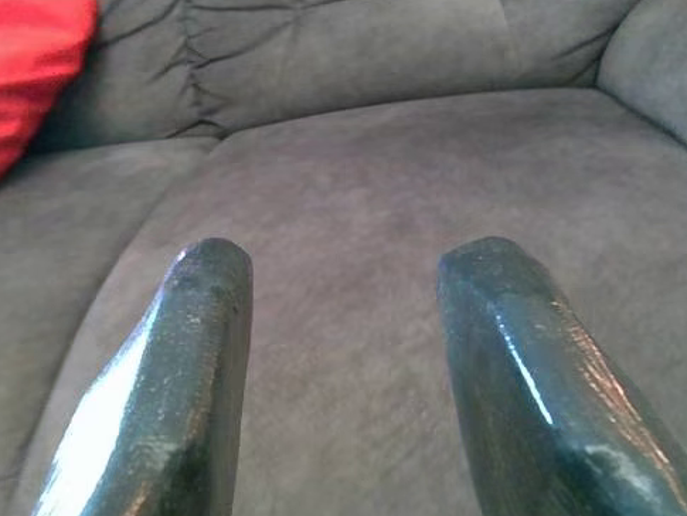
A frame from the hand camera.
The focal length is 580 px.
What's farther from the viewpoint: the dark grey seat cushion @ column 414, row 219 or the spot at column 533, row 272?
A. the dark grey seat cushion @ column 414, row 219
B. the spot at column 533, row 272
A.
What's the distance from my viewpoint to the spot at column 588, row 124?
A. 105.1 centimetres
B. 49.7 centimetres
B.
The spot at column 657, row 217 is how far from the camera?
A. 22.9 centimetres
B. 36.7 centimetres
B.
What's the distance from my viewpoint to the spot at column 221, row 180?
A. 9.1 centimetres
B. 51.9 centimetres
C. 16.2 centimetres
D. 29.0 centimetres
B.
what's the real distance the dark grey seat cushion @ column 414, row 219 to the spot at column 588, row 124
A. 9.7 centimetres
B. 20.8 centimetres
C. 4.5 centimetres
B.
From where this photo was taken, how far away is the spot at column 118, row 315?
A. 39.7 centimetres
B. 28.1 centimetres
A.
